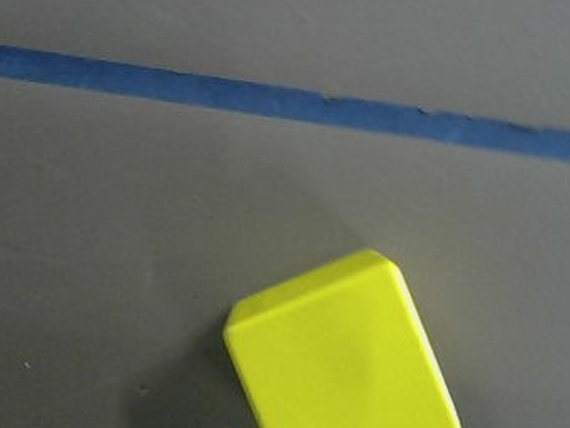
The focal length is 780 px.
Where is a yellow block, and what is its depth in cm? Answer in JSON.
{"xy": [331, 355], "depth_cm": 20.2}
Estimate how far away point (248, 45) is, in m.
0.247
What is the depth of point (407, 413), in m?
0.203
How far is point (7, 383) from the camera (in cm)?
24.9
